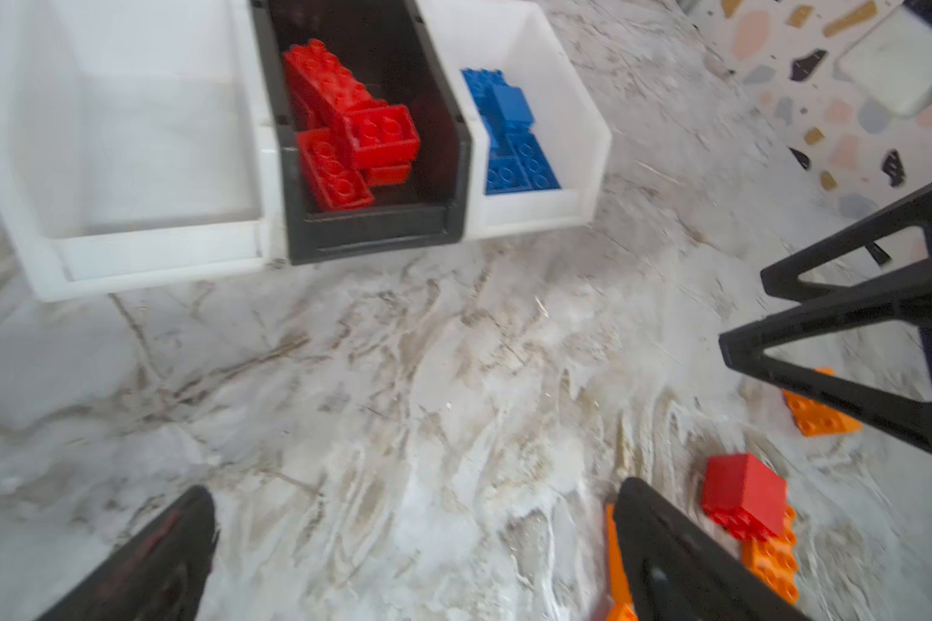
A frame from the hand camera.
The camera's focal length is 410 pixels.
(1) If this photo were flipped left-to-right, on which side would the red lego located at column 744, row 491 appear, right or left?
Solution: left
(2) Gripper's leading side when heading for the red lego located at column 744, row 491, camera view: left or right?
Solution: right
